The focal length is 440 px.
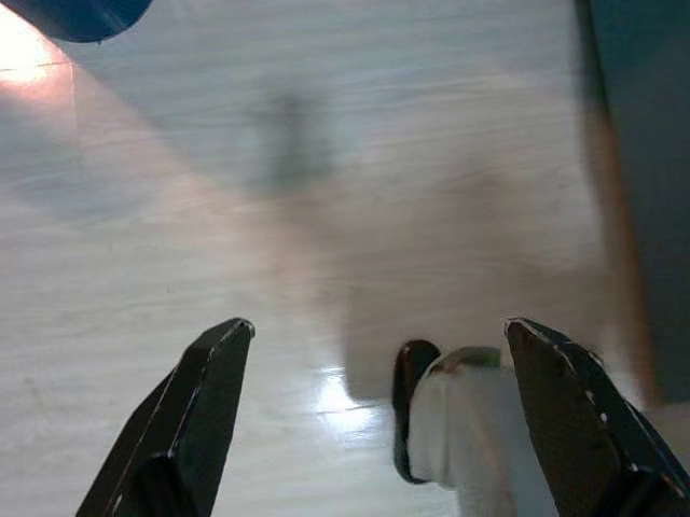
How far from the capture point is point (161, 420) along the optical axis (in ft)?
0.238

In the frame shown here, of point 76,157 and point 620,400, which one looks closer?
point 620,400

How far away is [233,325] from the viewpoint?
106 mm

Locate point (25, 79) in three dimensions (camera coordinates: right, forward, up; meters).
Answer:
(-0.514, 0.702, 0.283)

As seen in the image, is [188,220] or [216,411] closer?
[216,411]

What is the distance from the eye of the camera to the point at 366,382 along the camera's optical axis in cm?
65.5

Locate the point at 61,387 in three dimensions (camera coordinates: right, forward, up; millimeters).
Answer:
(-428, 659, -197)

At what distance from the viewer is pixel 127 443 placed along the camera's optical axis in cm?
7.0

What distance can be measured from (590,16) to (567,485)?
2.895 feet

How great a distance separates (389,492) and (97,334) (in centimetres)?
49.7

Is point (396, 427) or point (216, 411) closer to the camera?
point (216, 411)

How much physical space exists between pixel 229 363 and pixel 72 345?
69.6 cm

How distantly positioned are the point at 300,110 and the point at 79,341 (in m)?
0.488

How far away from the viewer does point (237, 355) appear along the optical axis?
0.104 metres

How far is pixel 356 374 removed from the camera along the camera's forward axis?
65.6 centimetres

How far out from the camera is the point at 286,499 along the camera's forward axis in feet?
2.110

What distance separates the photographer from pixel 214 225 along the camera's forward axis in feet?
2.214

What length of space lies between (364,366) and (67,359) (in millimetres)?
448

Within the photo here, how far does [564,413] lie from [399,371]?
0.574 m

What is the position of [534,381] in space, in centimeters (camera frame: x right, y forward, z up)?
(4.1, 9.6, -2.7)

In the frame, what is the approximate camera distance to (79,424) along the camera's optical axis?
65.5 cm
